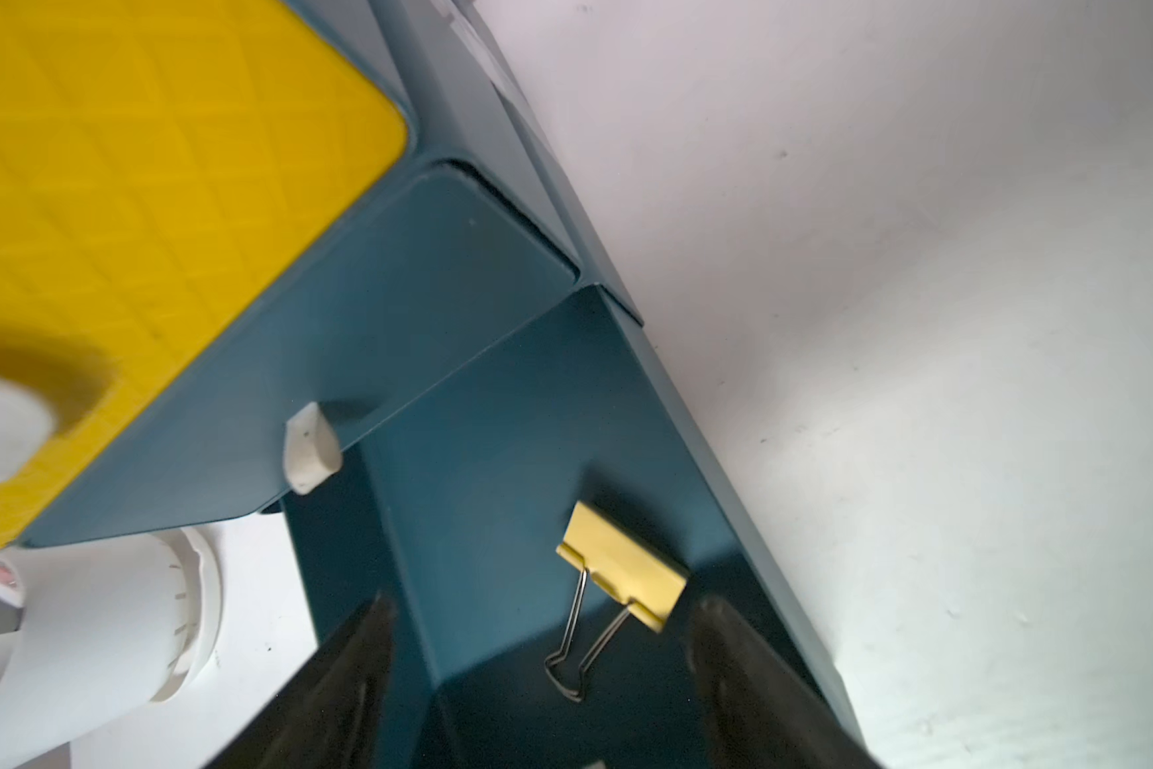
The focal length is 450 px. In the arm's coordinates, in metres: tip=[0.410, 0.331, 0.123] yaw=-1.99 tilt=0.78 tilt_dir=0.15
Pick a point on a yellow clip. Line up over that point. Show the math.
Yellow clip: at (639, 579)
Spot straight below the gripper: (655, 541)
Error right in the image ≈ -0.006 m
Error up in the image ≈ -0.015 m
Image right, in the arm's axes = (cos(yaw), sin(yaw)) = (cos(-1.99), sin(-1.99)) = (-0.407, -0.913)
Image up, in the arm's axes = (-sin(yaw), cos(yaw)) = (0.913, -0.407)
Move = error right × image right + error up × image up = -0.006 × (-0.407, -0.913) + (-0.015) × (0.913, -0.407) = (-0.011, 0.012) m
Goal = tip + move = (0.410, 0.331) + (-0.011, 0.012) = (0.399, 0.343) m
Length of the move = √((-0.011)² + 0.012²) = 0.016 m
Lined up already (within 0.02 m)? 0.016 < 0.02, so yes
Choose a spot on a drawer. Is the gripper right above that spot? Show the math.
Drawer: at (432, 270)
Spot straight below the gripper: (655, 541)
Error right in the image ≈ -0.021 m
Error up in the image ≈ 0.073 m
Image right, in the arm's axes = (cos(yaw), sin(yaw)) = (cos(-1.99), sin(-1.99)) = (-0.407, -0.913)
Image up, in the arm's axes = (-sin(yaw), cos(yaw)) = (0.913, -0.407)
Move = error right × image right + error up × image up = -0.021 × (-0.407, -0.913) + 0.073 × (0.913, -0.407) = (0.075, -0.011) m
Goal = tip + move = (0.410, 0.331) + (0.075, -0.011) = (0.485, 0.320) m
Length of the move = √(0.075² + (-0.011)²) = 0.076 m
Lined up (within 0.02 m)? 0.076 ≥ 0.02, so no
